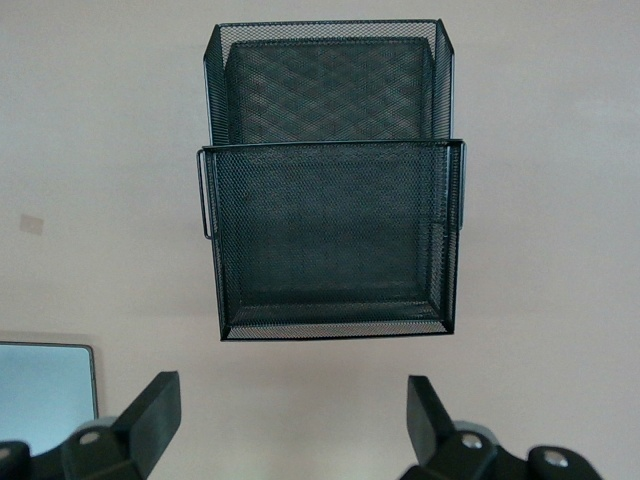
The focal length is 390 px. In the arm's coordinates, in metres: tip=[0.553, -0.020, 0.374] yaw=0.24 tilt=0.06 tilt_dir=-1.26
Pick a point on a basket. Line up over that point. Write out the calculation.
Basket: pixel (332, 165)
Where the gripper would land: (310, 237)
Offset right in the picture ≈ 0.031 m
Offset up in the picture ≈ 0.096 m
Picture right, in the arm's axes = (cos(yaw), sin(yaw)) = (cos(0.24), sin(0.24)) = (0.971, 0.238)
Picture up, in the arm's axes = (-sin(yaw), cos(yaw)) = (-0.238, 0.971)
Move = offset right × picture right + offset up × picture up = 0.031 × (0.971, 0.238) + 0.096 × (-0.238, 0.971) = (0.007, 0.101) m
Target = tip + move = (0.553, -0.020) + (0.007, 0.101) = (0.560, 0.081) m
Distance to move = √(0.007² + 0.101²) = 0.101 m
Lined up to begin with (within 0.02 m)? 0.101 ≥ 0.02, so no
